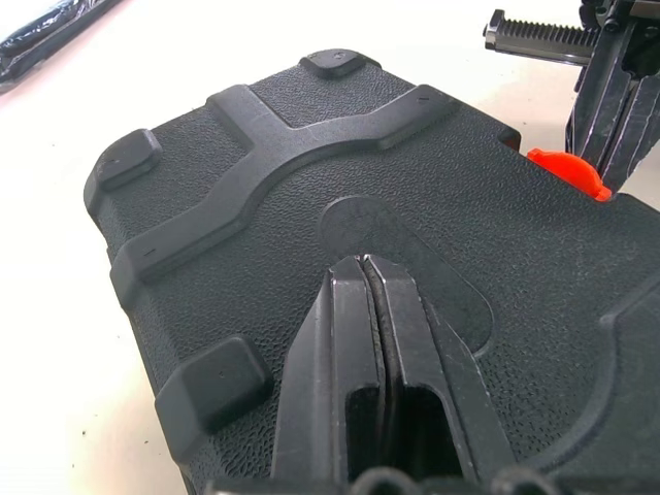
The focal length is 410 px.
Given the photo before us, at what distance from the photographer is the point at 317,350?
0.06m

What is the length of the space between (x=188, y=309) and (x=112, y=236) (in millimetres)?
56

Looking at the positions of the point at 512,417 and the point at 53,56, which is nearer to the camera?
the point at 512,417

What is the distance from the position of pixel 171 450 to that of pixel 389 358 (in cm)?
7.3

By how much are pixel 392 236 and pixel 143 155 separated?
0.362 feet

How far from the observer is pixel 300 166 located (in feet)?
0.51

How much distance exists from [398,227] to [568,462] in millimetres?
72

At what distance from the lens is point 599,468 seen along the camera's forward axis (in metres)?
0.08

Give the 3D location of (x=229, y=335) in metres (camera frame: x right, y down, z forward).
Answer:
(-0.028, 0.024, 0.114)

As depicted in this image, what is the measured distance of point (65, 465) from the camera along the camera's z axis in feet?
0.45

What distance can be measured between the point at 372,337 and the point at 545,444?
5.2 cm

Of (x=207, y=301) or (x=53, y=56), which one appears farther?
(x=53, y=56)

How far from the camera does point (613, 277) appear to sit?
0.350ft

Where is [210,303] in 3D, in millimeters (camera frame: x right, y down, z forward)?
(-36, 16, 124)

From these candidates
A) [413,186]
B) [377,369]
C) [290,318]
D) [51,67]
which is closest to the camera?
[377,369]

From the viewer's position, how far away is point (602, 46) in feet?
0.46

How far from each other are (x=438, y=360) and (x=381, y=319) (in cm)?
1.2

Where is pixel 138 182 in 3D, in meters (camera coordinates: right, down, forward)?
(-0.078, -0.028, 0.164)

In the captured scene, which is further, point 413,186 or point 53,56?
point 53,56

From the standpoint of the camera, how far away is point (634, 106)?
0.13 m

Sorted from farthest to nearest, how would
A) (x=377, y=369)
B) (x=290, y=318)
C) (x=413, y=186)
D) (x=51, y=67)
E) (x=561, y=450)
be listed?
(x=51, y=67) → (x=413, y=186) → (x=290, y=318) → (x=561, y=450) → (x=377, y=369)

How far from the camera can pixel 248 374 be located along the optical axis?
103 millimetres

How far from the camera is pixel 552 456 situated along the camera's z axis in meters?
0.08
